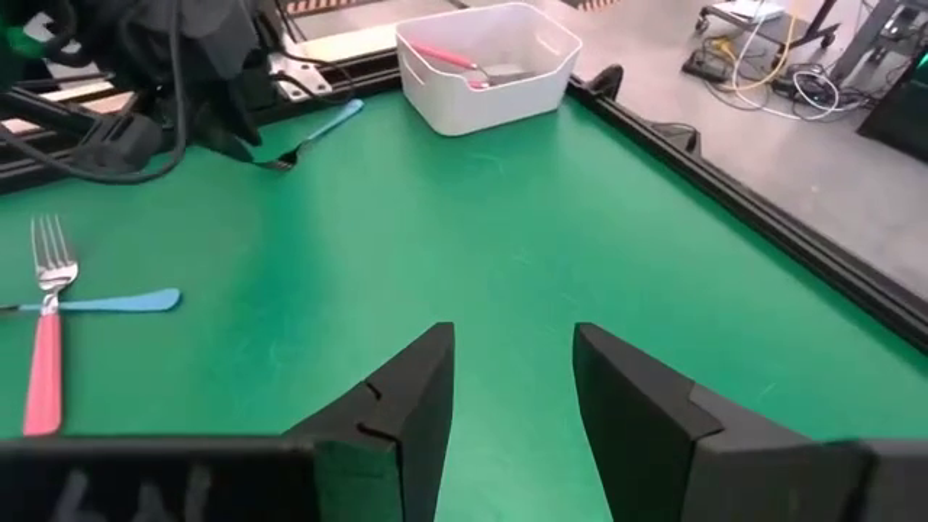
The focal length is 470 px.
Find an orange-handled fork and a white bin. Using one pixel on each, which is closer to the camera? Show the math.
Orange-handled fork: pixel (55, 266), depth ≈ 39.6 cm
White bin: pixel (503, 34), depth ≈ 63.5 cm
Depths: 39.6 < 63.5
Closer: orange-handled fork
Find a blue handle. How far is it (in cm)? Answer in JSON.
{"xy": [155, 302], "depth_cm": 37.4}
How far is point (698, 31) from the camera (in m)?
2.878
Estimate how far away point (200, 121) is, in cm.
35.0
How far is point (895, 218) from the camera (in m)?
1.819
